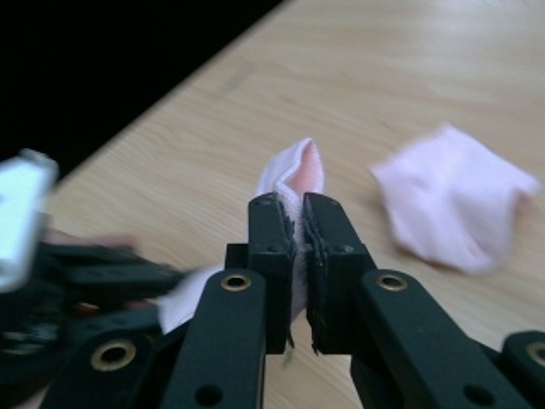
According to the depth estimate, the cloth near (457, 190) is 246mm from the camera.
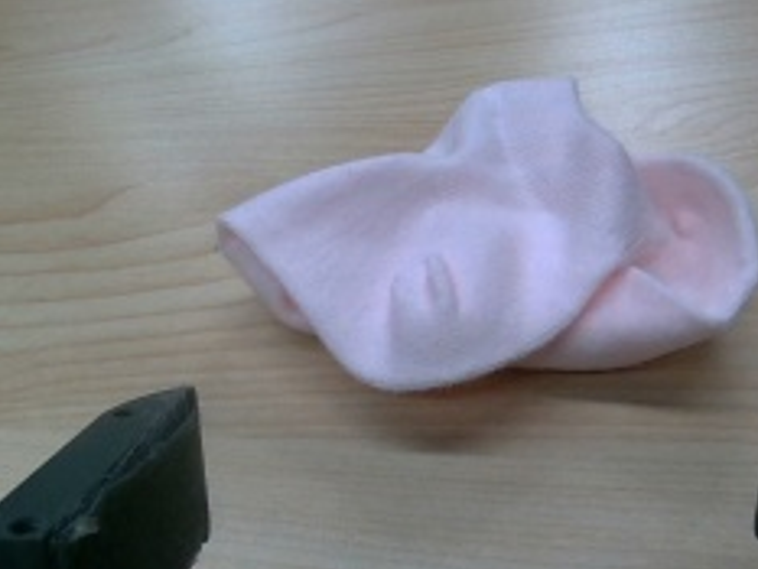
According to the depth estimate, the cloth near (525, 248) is 138mm from the camera.
